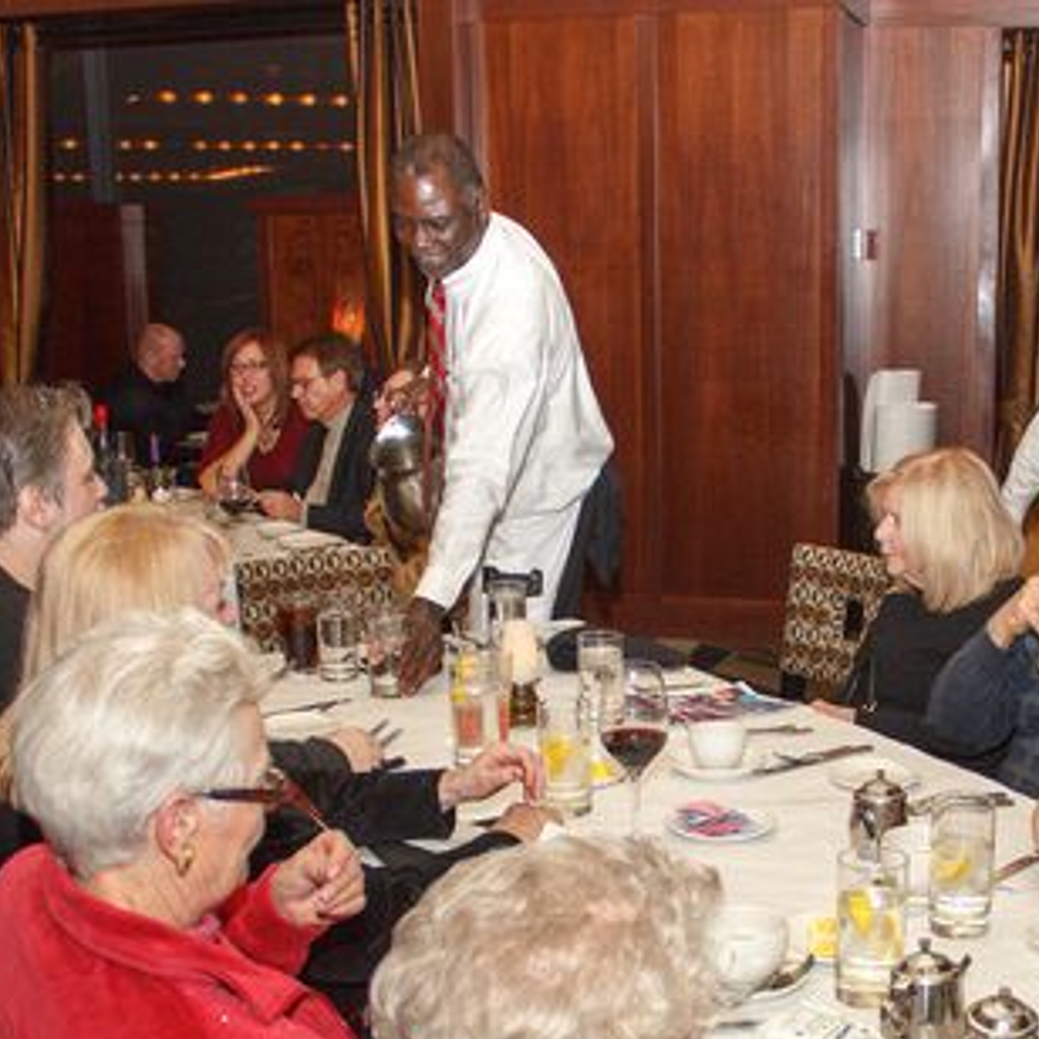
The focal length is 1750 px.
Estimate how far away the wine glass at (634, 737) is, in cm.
320.0
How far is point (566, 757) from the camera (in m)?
2.871
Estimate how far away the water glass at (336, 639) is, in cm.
382.0
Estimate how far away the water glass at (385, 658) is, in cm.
365.0
